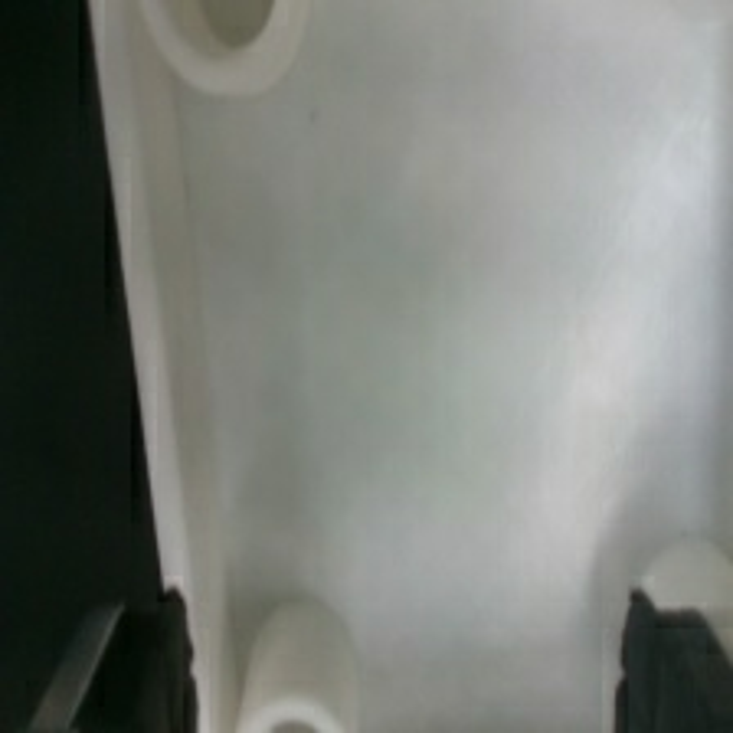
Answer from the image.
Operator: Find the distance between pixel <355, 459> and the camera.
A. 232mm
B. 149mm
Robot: B. 149mm
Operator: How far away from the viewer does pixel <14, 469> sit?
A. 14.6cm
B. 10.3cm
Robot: A. 14.6cm
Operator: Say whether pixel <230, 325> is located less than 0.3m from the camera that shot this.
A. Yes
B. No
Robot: A. Yes
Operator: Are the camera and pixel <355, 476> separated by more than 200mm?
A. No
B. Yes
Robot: A. No
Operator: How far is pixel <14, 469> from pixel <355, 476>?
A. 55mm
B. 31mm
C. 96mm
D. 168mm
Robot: C. 96mm
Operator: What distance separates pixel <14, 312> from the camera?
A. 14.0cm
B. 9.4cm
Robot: A. 14.0cm
